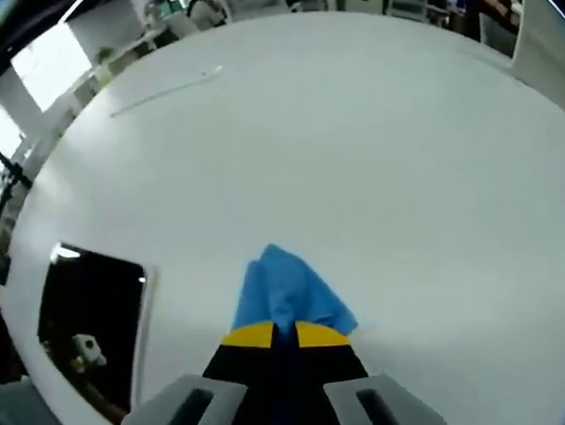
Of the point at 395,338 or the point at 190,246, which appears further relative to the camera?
the point at 190,246

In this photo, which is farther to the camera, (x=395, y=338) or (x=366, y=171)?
(x=366, y=171)

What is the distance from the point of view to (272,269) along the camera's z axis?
0.417ft

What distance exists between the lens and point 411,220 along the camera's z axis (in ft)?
0.47

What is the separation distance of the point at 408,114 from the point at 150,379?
347mm

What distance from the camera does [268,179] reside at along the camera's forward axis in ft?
0.60

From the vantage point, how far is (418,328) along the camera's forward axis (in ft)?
0.35

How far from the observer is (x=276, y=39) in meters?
0.40

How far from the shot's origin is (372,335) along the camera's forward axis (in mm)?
112

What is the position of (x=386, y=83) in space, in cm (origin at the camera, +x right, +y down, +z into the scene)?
(14.2, -17.6, 24.2)

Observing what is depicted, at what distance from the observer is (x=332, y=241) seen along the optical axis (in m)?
0.15

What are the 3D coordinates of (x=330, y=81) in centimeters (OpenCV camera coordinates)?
(6.5, -17.4, 25.5)

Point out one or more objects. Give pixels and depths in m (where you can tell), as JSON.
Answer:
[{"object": "blue cleaning cloth", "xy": [288, 290], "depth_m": 0.114}, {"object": "dark mirror", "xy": [91, 322]}]

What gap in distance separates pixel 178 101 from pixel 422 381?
43.9 cm

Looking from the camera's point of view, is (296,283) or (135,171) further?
(135,171)

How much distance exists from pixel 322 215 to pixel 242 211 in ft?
0.20

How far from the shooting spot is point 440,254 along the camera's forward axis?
12.8 cm

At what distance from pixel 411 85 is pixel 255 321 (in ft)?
1.09
